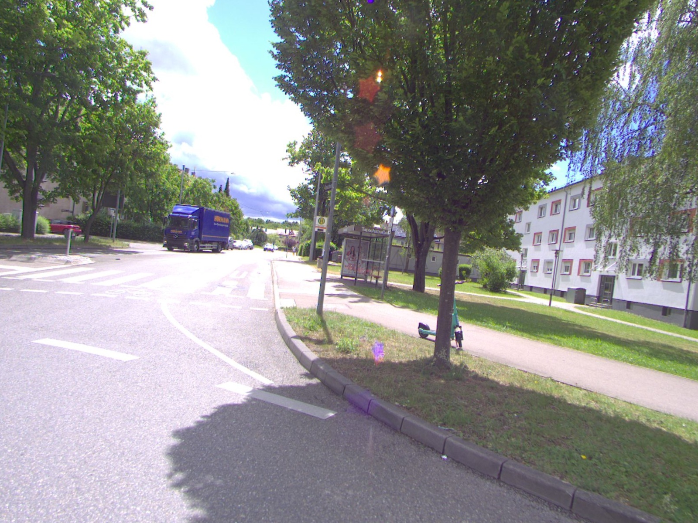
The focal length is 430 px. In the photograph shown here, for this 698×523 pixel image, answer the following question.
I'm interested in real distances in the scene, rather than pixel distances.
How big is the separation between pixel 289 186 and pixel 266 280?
2896 centimetres

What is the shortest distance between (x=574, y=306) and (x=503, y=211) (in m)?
27.5

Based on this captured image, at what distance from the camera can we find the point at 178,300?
1064 cm

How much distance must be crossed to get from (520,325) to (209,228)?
33923 mm

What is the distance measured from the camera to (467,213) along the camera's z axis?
5.34m

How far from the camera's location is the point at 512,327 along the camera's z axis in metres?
11.2

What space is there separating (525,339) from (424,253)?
1263cm

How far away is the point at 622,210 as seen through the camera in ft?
52.2

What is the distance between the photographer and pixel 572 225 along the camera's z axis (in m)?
37.4

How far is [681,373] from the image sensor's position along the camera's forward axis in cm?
780

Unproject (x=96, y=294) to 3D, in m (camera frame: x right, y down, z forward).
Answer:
(-5.75, 0.74, 9.99)

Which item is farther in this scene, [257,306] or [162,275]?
[162,275]

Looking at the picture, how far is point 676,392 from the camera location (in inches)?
253

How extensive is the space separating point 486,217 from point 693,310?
2407 cm

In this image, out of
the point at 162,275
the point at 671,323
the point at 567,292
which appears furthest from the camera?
the point at 567,292

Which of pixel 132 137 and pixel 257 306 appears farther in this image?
pixel 132 137

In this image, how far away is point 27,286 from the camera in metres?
10.4

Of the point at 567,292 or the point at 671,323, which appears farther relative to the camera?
the point at 567,292

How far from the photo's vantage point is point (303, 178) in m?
44.8

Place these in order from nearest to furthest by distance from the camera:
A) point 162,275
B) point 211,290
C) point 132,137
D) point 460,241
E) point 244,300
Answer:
point 460,241
point 244,300
point 211,290
point 162,275
point 132,137

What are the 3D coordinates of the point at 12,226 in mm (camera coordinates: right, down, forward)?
(-23768, -2345, 31356)

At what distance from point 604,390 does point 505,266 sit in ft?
94.0

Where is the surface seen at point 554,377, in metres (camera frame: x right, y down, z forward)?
(3.11, 1.70, 6.38)
